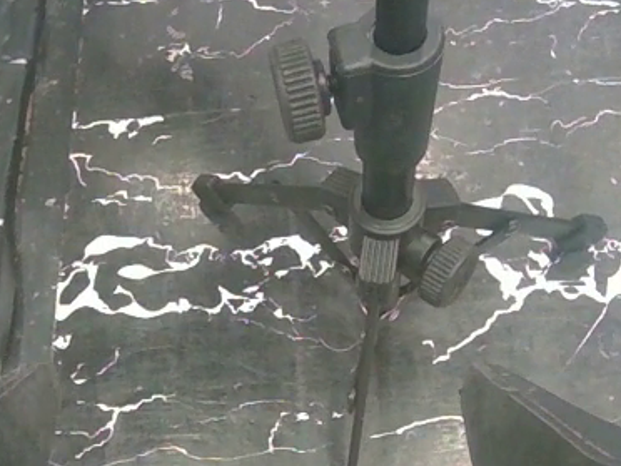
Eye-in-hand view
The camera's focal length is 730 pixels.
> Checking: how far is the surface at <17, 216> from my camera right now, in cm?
33.3 cm.
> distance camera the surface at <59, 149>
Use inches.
13.7 in.
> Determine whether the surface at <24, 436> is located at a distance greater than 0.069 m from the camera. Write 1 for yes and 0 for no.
1
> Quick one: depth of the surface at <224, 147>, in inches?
13.4 in.
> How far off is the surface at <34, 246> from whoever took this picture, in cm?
32.4 cm.
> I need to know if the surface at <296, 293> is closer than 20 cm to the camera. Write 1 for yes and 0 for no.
0
